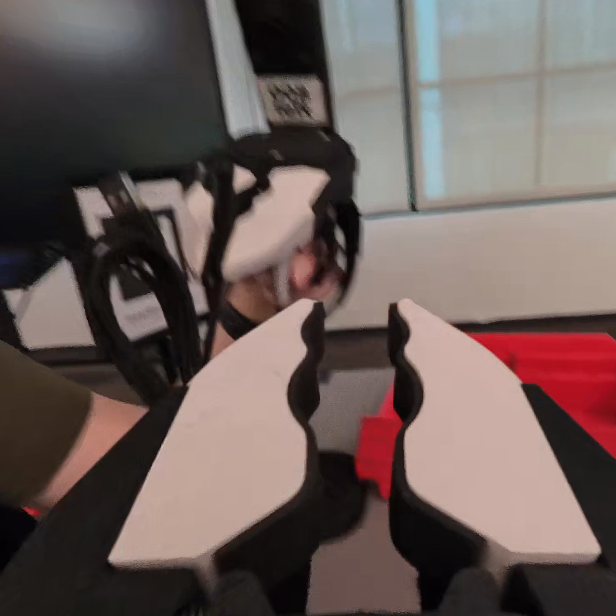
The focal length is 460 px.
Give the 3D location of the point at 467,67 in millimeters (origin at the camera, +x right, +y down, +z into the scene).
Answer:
(933, -1362, 2609)

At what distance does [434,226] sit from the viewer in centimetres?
279.0

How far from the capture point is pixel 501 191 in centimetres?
273.9

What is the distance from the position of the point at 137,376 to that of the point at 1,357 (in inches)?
11.68

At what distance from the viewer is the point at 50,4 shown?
1411 mm

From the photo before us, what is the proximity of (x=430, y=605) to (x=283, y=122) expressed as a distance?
0.36m

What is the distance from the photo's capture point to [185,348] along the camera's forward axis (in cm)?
18.7

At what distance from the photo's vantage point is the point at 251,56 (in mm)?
273

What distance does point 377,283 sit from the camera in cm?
295.1

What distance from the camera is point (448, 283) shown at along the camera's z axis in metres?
2.86

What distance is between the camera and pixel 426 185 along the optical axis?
2816mm

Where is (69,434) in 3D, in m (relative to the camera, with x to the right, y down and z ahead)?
(-0.197, 0.109, 0.414)

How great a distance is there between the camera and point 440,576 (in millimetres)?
69

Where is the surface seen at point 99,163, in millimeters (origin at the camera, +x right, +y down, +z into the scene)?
(-608, -430, 1511)
